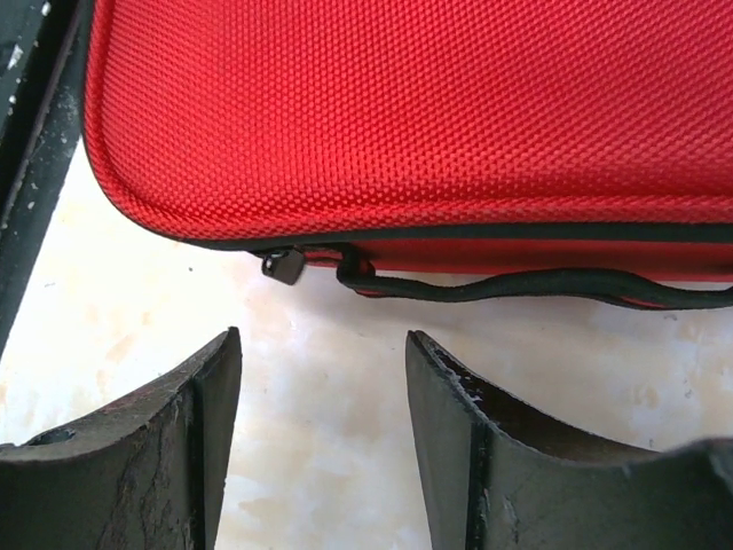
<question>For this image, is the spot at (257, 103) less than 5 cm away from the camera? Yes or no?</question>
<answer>No</answer>
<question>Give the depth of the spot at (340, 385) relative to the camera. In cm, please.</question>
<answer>19.9 cm</answer>
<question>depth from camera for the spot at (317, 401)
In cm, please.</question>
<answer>20.0 cm</answer>
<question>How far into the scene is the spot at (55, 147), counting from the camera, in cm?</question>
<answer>24.5 cm</answer>
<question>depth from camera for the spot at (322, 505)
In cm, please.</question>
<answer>19.5 cm</answer>
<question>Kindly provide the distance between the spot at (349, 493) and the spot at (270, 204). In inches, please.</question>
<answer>5.4 in</answer>
